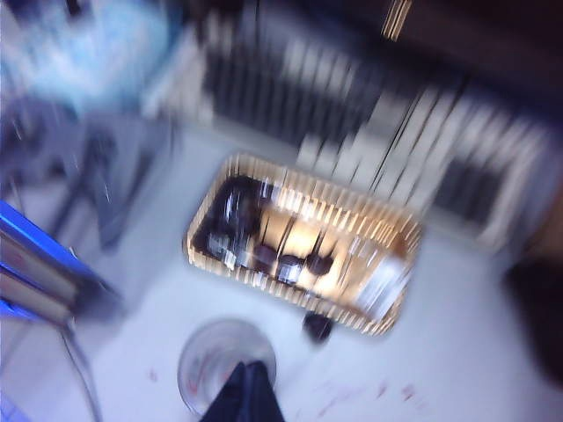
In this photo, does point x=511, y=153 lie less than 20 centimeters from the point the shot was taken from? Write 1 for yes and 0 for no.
0
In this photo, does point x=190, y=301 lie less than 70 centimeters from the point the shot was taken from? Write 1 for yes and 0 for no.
1
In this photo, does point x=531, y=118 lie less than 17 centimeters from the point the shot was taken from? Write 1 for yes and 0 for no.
0
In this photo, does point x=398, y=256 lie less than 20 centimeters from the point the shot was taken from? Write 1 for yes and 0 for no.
0
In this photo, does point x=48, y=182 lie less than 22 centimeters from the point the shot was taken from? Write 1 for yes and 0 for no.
0
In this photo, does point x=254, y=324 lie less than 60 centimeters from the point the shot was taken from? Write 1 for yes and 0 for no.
1
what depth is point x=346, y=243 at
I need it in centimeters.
About 41.9 centimeters.
